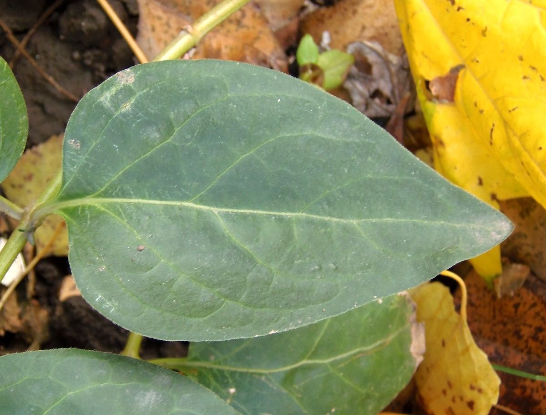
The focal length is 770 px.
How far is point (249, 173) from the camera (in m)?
0.113
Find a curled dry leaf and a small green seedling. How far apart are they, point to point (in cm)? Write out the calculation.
Curled dry leaf: pixel (376, 79), depth ≈ 17.1 cm
Small green seedling: pixel (322, 64), depth ≈ 16.6 cm
Offset across the image ≈ 1.3 cm
Depth offset = 17.1 - 16.6 = 0.5 cm
Straight-line distance = √(offset across the image² + depth offset²) = √(1.3² + 0.5²) = 1.4 cm
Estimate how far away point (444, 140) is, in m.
0.145
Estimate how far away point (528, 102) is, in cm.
13.2
